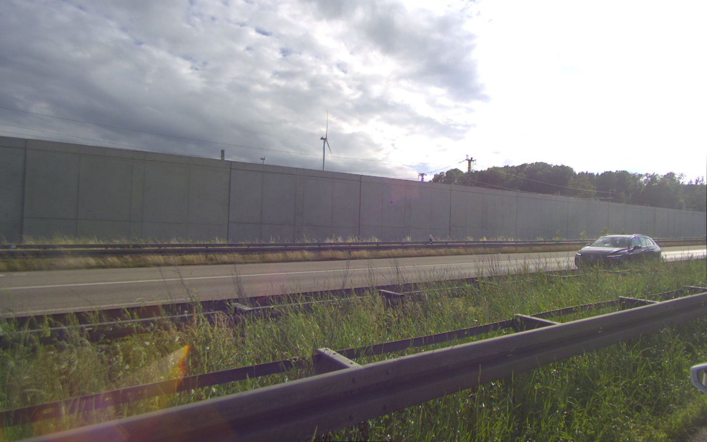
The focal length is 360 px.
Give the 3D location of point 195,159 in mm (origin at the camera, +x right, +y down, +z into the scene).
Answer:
(-9954, -3812, 22463)

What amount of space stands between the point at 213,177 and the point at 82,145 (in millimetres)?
6805

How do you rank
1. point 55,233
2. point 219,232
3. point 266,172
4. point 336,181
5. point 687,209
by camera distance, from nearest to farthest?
1. point 55,233
2. point 219,232
3. point 266,172
4. point 336,181
5. point 687,209

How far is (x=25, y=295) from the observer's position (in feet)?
26.3

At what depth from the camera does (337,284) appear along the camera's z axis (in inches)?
389

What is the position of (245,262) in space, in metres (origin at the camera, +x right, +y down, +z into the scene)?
(-5.00, 1.69, 16.36)

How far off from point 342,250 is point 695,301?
56.0ft

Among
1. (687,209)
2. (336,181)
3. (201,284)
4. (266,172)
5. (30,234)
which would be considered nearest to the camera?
(201,284)

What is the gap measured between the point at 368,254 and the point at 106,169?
1536 centimetres

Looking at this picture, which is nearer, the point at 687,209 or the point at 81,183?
the point at 81,183

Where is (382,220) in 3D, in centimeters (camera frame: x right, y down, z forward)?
(214, -24, 2995)

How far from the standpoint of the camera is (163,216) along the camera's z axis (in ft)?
70.7

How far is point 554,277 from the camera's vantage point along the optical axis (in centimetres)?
561

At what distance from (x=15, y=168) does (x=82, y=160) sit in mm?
2748

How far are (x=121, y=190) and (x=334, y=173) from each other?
45.0 feet

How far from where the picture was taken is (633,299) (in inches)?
170

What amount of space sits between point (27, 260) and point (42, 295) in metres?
8.00

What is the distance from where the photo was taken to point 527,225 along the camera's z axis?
4047cm

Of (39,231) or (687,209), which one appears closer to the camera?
(39,231)

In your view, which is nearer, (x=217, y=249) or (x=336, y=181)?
(x=217, y=249)

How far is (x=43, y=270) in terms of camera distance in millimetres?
12700

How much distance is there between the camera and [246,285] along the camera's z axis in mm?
9540

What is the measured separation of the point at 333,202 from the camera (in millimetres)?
27581
